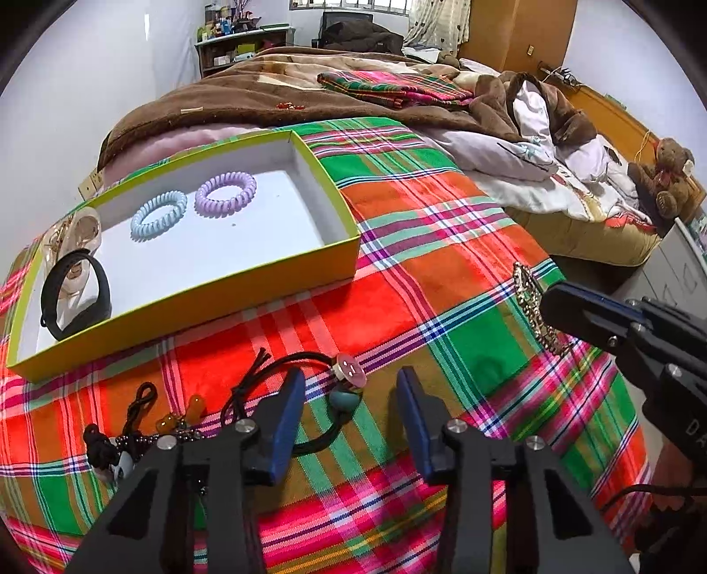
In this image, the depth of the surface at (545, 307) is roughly 4 in.
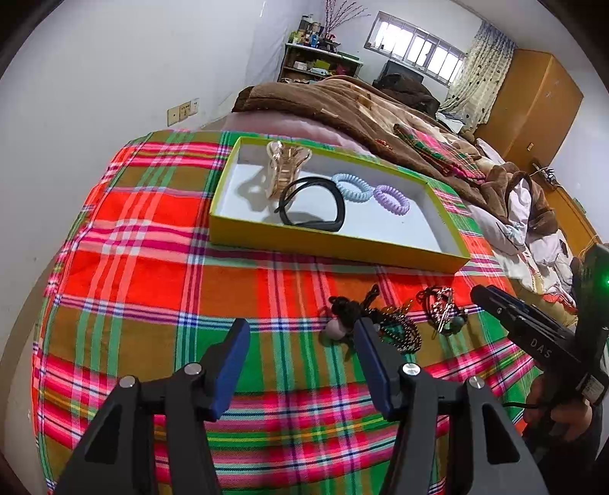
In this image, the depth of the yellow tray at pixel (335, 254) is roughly 8 in.
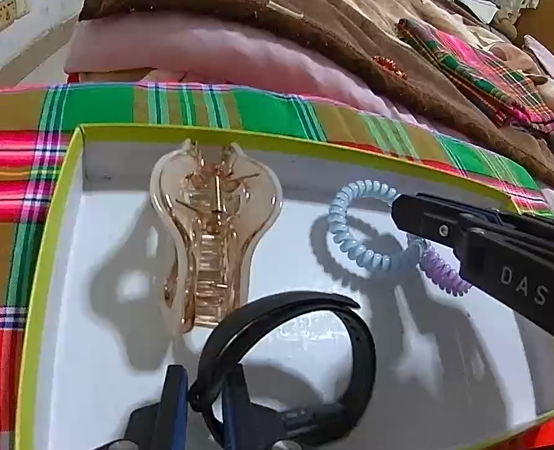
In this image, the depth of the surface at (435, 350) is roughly 7 in.
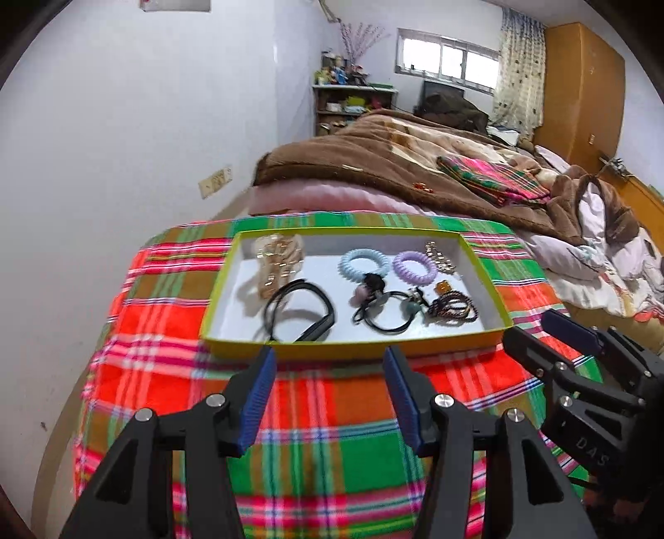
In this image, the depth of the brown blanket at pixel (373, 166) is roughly 21 in.
